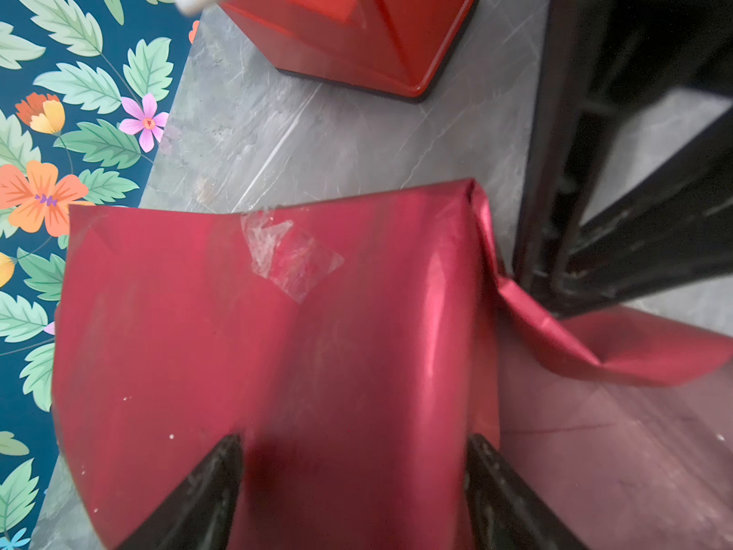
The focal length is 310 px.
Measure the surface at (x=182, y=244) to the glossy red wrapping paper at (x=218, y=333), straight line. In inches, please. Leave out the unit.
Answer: 1.7
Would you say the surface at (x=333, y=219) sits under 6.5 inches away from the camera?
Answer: Yes
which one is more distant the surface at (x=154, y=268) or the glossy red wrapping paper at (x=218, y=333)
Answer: surface at (x=154, y=268)
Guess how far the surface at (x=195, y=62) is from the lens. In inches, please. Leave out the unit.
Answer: 14.0
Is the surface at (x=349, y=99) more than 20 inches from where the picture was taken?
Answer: No
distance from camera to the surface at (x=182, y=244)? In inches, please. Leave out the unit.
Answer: 5.0
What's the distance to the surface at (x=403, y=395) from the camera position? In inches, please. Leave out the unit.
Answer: 2.8
